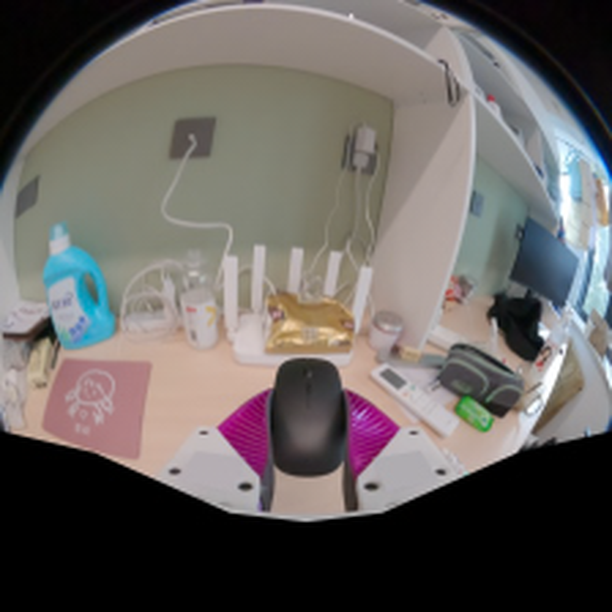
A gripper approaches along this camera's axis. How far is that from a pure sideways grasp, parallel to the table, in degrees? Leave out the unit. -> 29
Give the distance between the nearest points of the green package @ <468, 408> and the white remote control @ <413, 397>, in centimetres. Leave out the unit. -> 2.7
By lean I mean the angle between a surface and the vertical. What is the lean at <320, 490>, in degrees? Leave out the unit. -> 90
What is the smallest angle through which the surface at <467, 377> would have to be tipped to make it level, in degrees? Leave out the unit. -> 88
